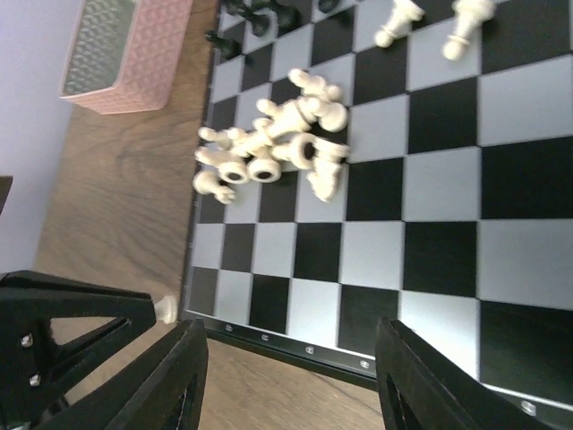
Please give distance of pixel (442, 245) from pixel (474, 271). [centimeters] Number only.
1.6

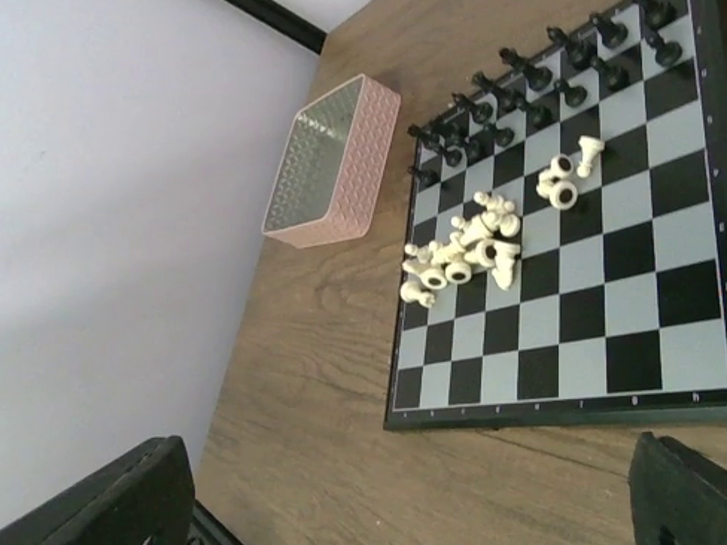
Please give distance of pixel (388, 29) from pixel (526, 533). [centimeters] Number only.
61.2

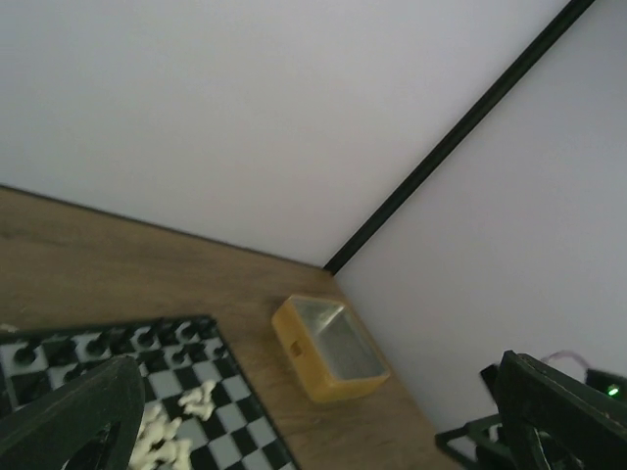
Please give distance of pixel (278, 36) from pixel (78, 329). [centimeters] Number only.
49.4

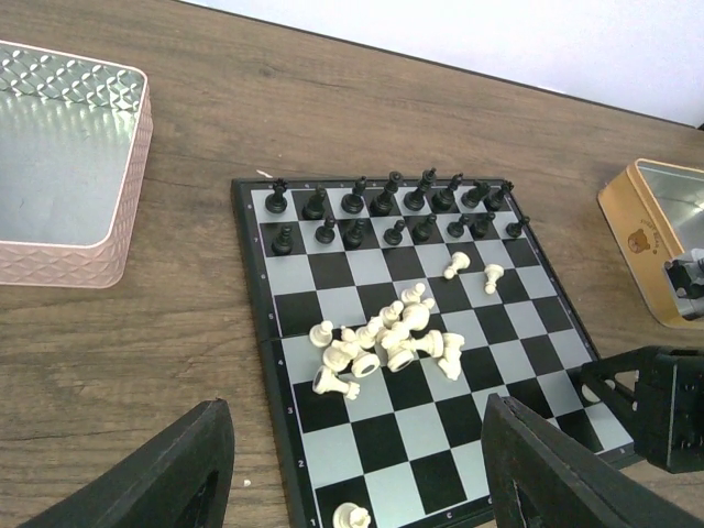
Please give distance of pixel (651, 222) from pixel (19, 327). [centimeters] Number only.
55.6

